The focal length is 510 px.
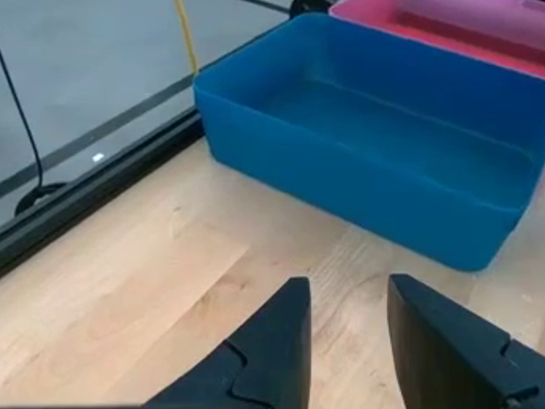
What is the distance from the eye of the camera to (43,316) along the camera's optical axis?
31.1cm

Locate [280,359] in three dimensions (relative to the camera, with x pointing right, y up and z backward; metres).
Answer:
(0.001, -0.021, -0.069)

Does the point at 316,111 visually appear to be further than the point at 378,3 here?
No

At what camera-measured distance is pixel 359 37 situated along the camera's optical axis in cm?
47.0

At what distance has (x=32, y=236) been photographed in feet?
1.124

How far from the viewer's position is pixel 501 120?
0.434 m

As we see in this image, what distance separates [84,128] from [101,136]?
3.70 inches

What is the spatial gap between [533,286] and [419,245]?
0.259 ft

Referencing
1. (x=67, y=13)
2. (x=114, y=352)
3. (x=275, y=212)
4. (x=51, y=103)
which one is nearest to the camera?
(x=114, y=352)

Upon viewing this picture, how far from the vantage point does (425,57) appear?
1.460 ft

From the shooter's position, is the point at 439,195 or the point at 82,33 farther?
the point at 82,33

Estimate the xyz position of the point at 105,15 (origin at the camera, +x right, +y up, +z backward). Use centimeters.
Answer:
(-87.3, 99.2, -271.3)

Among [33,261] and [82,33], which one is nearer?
[33,261]

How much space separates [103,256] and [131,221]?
3.6cm

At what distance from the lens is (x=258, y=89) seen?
0.467 m

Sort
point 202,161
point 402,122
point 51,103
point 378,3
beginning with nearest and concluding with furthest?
1. point 202,161
2. point 402,122
3. point 378,3
4. point 51,103

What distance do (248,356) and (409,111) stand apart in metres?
0.445

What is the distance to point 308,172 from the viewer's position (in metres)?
0.365

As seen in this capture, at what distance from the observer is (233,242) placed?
0.359m

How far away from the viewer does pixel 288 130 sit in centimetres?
34.7

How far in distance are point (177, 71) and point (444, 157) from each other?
2015 millimetres

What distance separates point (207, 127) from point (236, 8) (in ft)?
8.654

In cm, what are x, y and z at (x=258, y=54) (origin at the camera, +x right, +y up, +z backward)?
(-1.2, 13.2, -45.0)
